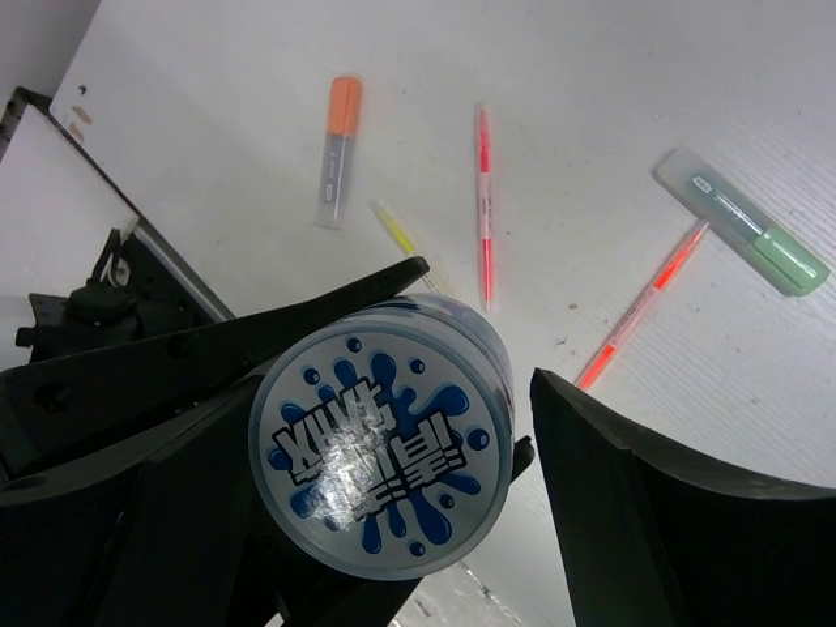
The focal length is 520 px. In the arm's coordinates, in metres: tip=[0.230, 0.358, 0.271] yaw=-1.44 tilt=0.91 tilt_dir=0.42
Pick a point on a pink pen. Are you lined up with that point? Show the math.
Pink pen: at (483, 133)
Spot straight below the gripper: (402, 383)
Error right in the picture ~ -0.032 m, ignoring height (the point only appears right of the landing spot because of the viewpoint)
Error up in the picture ~ 0.149 m
Picture right, in the arm's axes = (cos(yaw), sin(yaw)) = (cos(-1.44), sin(-1.44)) = (0.130, -0.991)
Picture up, in the arm's axes = (-sin(yaw), cos(yaw)) = (0.991, 0.130)
Move = error right * picture right + error up * picture up = -0.032 * (0.130, -0.991) + 0.149 * (0.991, 0.130) = (0.143, 0.051) m
Target = tip + move = (0.230, 0.358) + (0.143, 0.051) = (0.373, 0.409) m
Distance to move = sqrt(0.143**2 + 0.051**2) = 0.152 m
Lined up (within 0.02 m)? 0.152 >= 0.02, so no
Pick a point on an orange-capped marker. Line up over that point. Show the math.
Orange-capped marker: at (346, 90)
Spot straight below the gripper: (402, 383)
Error right in the picture ~ -0.137 m
Error up in the picture ~ 0.193 m
Picture right, in the arm's axes = (cos(yaw), sin(yaw)) = (cos(-1.44), sin(-1.44)) = (0.130, -0.991)
Picture up, in the arm's axes = (-sin(yaw), cos(yaw)) = (0.991, 0.130)
Move = error right * picture right + error up * picture up = -0.137 * (0.130, -0.991) + 0.193 * (0.991, 0.130) = (0.173, 0.161) m
Target = tip + move = (0.230, 0.358) + (0.173, 0.161) = (0.403, 0.519) m
Distance to move = sqrt(0.173**2 + 0.161**2) = 0.236 m
Lined up already (within 0.02 m)? 0.236 >= 0.02, so no
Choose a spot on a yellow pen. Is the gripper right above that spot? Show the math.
Yellow pen: at (393, 225)
Spot straight below the gripper: (402, 383)
Error right in the picture ~ -0.106 m
Error up in the picture ~ 0.089 m
Picture right, in the arm's axes = (cos(yaw), sin(yaw)) = (cos(-1.44), sin(-1.44)) = (0.130, -0.991)
Picture up, in the arm's axes = (-sin(yaw), cos(yaw)) = (0.991, 0.130)
Move = error right * picture right + error up * picture up = -0.106 * (0.130, -0.991) + 0.089 * (0.991, 0.130) = (0.074, 0.117) m
Target = tip + move = (0.230, 0.358) + (0.074, 0.117) = (0.304, 0.475) m
Distance to move = sqrt(0.074**2 + 0.117**2) = 0.138 m
Lined up (within 0.02 m)? 0.138 >= 0.02, so no
